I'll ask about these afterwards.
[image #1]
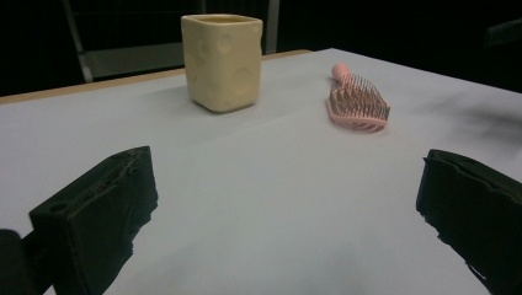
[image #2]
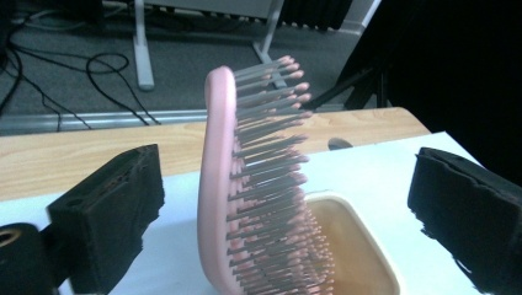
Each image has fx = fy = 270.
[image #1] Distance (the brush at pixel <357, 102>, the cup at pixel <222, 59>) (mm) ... 184
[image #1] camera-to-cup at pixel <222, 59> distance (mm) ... 310
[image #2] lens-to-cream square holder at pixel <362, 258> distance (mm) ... 181
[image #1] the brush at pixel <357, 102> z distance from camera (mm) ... 355
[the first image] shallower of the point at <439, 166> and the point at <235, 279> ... point at <439, 166>
